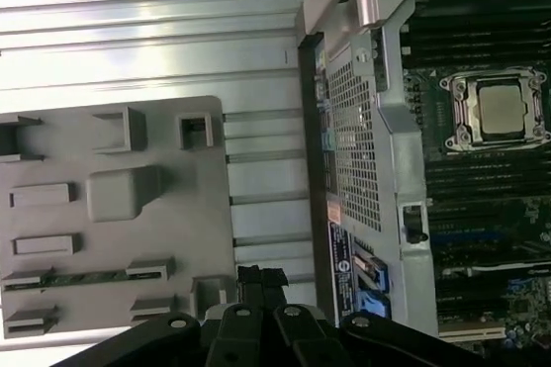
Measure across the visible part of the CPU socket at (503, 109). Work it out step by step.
True span ≈ 8.3 cm
Edge pixels: (453, 113), (541, 106)
Span in the image = √((541 − 453)² + (113 − 106)²) = 88 px
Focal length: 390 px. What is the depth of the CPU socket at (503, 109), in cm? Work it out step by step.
Distance from the camera = focal length × true span / span in the image = 390 × 8.3 / 88 = 36.8 cm
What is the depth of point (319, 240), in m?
0.36
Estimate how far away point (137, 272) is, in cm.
33.9
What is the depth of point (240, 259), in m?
0.37
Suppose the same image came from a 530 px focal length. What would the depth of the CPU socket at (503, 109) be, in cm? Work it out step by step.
Distance from the camera = focal length × true span / span in the image = 530 × 8.3 / 88 = 50.0 cm
